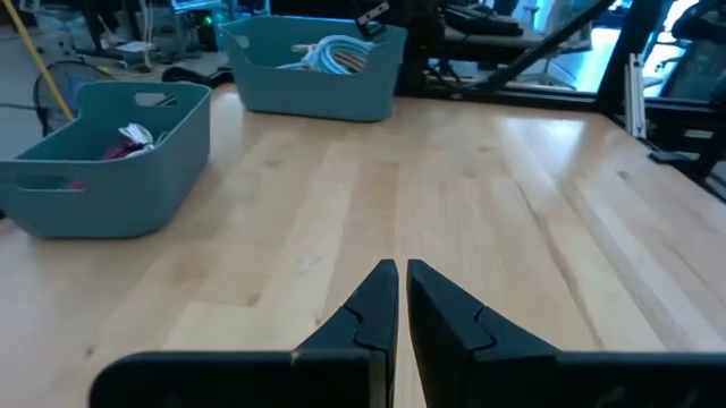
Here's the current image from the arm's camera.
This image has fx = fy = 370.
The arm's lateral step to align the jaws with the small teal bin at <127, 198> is 20.1 centimetres to the left.
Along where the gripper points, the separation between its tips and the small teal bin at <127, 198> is 17.9 centimetres.
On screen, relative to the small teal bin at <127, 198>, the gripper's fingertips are lower.
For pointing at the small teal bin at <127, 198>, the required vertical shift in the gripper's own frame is down.
